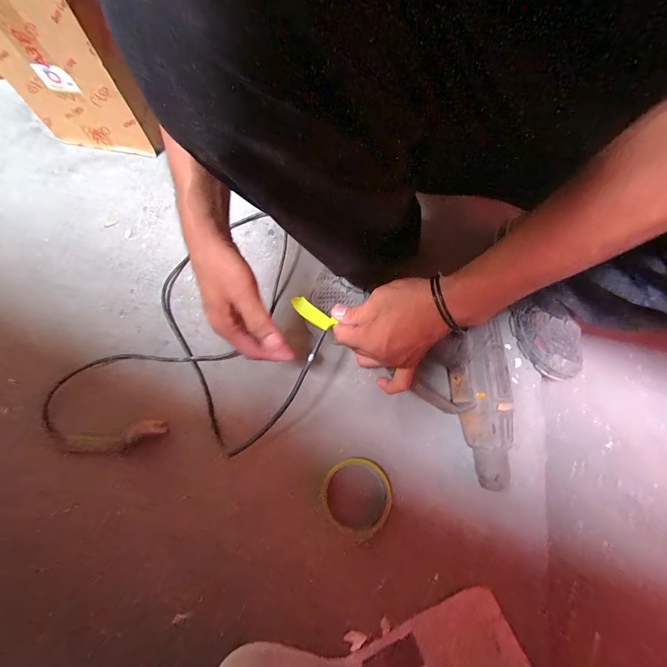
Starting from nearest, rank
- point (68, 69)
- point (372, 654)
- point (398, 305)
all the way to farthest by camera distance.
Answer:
point (398, 305), point (372, 654), point (68, 69)

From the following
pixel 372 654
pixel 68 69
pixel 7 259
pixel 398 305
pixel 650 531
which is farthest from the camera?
pixel 7 259

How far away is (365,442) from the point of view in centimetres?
46.0

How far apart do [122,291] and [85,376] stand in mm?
163

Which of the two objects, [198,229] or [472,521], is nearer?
[198,229]

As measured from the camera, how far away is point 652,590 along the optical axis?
43.6cm

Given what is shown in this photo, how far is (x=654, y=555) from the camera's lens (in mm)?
452

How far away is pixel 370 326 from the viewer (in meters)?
0.33

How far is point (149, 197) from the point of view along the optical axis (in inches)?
25.30

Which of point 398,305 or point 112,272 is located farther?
point 112,272

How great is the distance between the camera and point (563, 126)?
0.881 ft

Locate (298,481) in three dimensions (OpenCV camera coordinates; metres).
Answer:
(-0.048, 0.198, 0.444)

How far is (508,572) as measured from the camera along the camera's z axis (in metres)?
0.40

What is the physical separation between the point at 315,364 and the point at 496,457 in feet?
0.89

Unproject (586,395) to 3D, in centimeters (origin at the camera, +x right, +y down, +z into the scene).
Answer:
(42.7, 10.2, 55.2)

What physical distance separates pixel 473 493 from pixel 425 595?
0.13 m

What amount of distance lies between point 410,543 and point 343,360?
250 millimetres

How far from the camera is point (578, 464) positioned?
504mm

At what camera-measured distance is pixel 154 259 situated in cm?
60.1

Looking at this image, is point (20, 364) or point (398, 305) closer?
point (398, 305)

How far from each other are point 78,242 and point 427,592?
806 mm

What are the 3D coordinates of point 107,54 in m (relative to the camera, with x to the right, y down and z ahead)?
(-0.377, -0.467, 0.512)

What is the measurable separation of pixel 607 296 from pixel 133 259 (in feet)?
2.51
